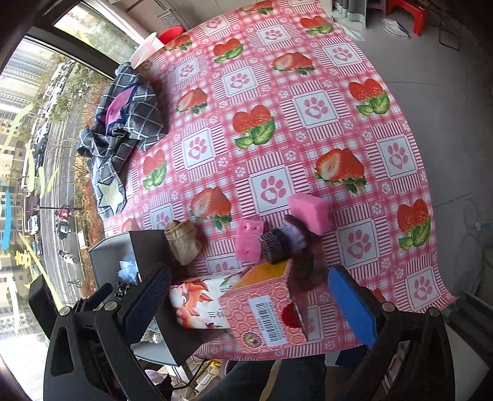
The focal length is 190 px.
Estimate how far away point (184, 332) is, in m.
0.315
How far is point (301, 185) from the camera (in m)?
0.304
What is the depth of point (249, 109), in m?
0.331
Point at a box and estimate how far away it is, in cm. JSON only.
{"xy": [149, 247], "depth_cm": 32.6}
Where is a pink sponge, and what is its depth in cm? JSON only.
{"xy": [310, 209], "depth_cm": 23.4}
